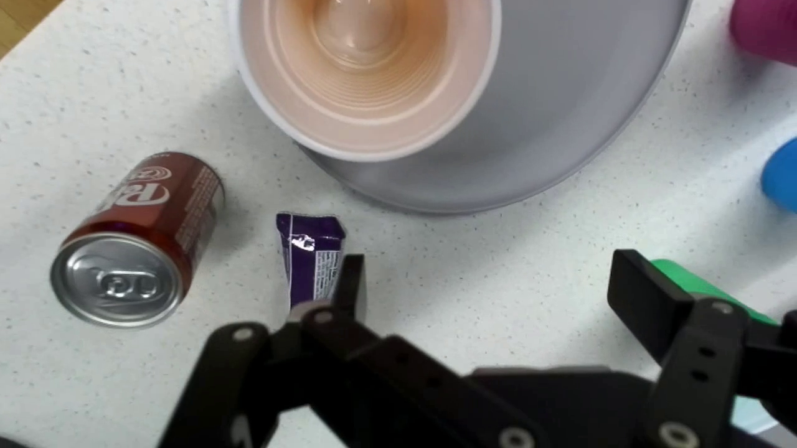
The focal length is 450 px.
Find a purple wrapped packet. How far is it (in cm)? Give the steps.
Location: (311, 246)
Opposite edges: (284, 262), (342, 252)
Span in pixels = √((342 - 284)² + (262 - 252)²) = 59 px
True span ≈ 4.0 cm
Depth = focal length × true span / span in pixels = 450 × 4.0 / 59 = 30.5 cm
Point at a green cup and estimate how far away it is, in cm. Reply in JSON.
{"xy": [691, 280], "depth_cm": 36.1}
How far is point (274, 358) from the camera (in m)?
0.107
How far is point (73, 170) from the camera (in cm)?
28.0
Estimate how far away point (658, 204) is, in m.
0.362
